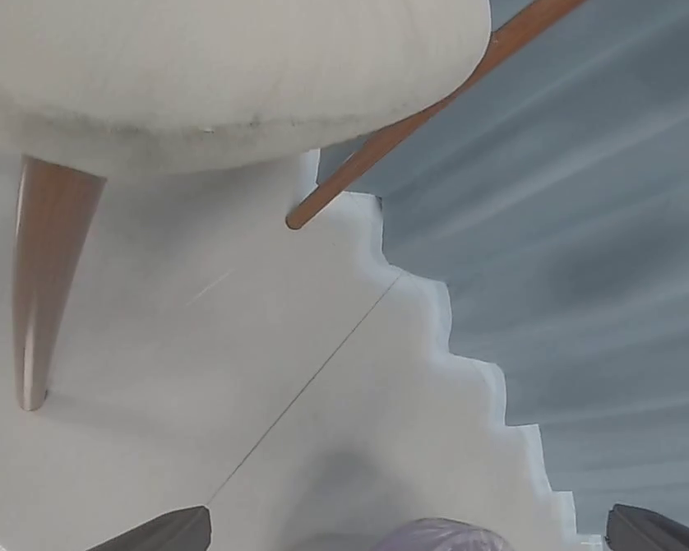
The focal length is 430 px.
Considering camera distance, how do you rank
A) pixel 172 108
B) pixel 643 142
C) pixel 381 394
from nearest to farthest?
1. pixel 172 108
2. pixel 643 142
3. pixel 381 394

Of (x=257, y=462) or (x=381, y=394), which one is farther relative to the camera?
(x=381, y=394)

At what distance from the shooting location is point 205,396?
18.59 inches

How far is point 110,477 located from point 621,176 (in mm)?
680

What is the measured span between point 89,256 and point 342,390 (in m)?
0.365

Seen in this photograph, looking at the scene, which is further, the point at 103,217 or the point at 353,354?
the point at 353,354

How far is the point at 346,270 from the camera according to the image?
27.00 inches

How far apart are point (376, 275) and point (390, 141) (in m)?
0.291

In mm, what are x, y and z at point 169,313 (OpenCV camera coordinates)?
(-204, 42, 484)

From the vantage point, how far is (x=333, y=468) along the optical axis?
53.9cm

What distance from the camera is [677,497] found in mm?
620

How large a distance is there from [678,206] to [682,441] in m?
0.452

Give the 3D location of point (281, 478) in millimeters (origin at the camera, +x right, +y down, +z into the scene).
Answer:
(-82, 247, 490)

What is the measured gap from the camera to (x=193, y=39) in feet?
0.271

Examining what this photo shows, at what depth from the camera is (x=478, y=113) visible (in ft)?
1.816

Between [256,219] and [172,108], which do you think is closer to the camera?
[172,108]

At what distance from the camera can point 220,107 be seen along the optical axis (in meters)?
0.092

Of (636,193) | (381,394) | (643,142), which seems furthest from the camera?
(381,394)

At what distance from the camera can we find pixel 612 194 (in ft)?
1.647

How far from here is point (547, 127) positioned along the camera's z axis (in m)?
0.493

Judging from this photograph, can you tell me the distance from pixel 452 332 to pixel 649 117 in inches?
17.96

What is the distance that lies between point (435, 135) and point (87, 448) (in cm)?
58.3

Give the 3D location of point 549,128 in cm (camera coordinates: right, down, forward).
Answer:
(25.6, -19.1, 48.9)
